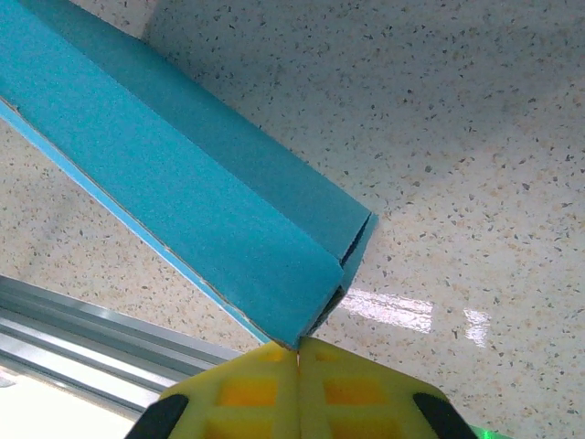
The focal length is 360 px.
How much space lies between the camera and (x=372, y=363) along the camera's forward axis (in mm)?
75

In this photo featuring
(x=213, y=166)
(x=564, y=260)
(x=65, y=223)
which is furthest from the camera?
(x=65, y=223)

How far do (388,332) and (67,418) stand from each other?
0.33m

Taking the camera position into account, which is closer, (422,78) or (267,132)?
(422,78)

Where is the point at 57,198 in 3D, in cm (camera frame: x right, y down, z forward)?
(-19.8, -2.1, 29.7)

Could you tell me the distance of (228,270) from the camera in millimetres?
96

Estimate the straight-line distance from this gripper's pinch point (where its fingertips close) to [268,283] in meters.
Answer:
0.02

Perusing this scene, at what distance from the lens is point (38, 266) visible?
0.32 m

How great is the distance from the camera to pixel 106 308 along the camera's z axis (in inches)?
11.99

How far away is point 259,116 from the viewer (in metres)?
0.23

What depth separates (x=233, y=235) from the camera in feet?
0.33

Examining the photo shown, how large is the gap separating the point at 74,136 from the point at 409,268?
18.3cm

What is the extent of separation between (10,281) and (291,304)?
0.37 m

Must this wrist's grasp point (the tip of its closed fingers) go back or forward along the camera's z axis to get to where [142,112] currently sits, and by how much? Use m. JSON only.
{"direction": "forward", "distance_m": 0.020}

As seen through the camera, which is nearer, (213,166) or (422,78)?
(213,166)

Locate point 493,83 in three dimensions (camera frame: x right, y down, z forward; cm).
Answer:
(10.4, -7.3, 18.4)

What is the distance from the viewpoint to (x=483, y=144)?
0.626 feet

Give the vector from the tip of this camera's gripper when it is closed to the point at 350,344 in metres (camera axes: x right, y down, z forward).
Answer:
(0.036, 0.046, 0.145)

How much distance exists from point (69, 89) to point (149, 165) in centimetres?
3.8

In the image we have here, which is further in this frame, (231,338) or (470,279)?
(231,338)

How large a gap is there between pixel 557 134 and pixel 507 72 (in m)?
0.04

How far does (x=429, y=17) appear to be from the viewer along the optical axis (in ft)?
0.61

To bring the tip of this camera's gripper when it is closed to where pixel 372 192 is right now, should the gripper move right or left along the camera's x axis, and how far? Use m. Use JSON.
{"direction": "right", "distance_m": 0.046}

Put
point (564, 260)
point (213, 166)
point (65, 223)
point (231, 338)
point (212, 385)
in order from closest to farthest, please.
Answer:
1. point (212, 385)
2. point (213, 166)
3. point (564, 260)
4. point (231, 338)
5. point (65, 223)

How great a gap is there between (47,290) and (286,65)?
0.956ft

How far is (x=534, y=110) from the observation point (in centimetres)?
18.1

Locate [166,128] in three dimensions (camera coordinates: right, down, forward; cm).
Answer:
(-4.0, -3.0, 11.2)
